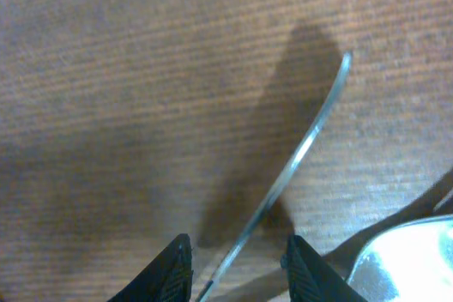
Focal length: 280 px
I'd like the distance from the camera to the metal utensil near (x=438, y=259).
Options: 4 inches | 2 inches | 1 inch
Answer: 4 inches
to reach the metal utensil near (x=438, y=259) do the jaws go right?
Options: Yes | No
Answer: Yes
